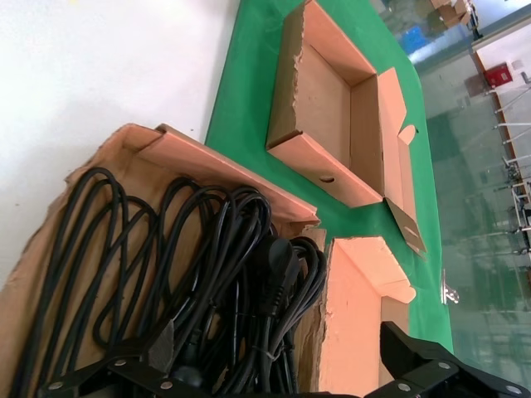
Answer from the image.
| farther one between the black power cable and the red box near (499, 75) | the red box |
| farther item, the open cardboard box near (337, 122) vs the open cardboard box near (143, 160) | the open cardboard box near (337, 122) |
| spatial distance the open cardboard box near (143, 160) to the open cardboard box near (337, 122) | 33.0 cm |
